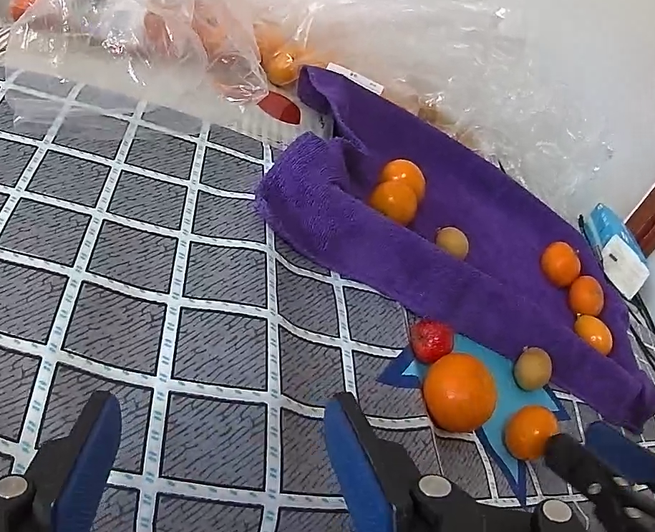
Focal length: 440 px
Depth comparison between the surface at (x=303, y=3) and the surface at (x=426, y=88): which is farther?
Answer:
My answer is the surface at (x=426, y=88).
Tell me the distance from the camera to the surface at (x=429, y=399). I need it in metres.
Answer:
0.202 m from the camera.
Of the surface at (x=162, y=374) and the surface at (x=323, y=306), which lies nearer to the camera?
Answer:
The surface at (x=162, y=374) sits closer.
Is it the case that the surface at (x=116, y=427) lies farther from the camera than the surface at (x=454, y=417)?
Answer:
No.
